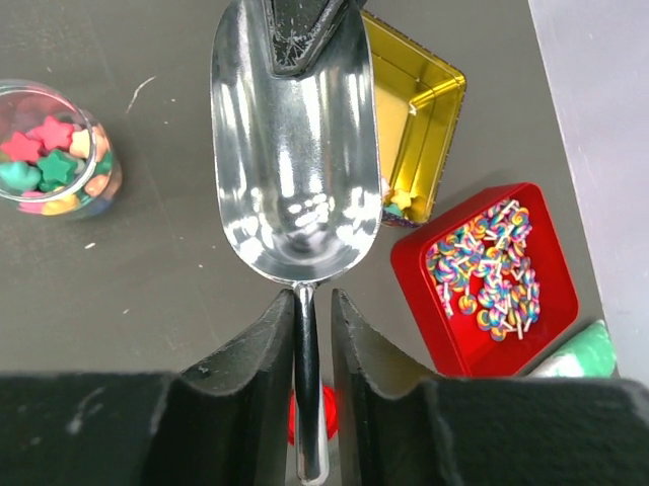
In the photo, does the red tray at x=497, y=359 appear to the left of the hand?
no
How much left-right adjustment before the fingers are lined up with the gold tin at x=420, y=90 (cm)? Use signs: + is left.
-11.3
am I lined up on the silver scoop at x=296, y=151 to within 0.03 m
no
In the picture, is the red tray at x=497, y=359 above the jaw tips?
no
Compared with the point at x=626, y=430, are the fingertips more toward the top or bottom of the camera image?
top
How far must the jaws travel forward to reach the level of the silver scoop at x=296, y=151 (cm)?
3.0
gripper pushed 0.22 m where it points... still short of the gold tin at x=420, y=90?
yes
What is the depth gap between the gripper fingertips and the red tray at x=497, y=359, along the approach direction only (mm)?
118
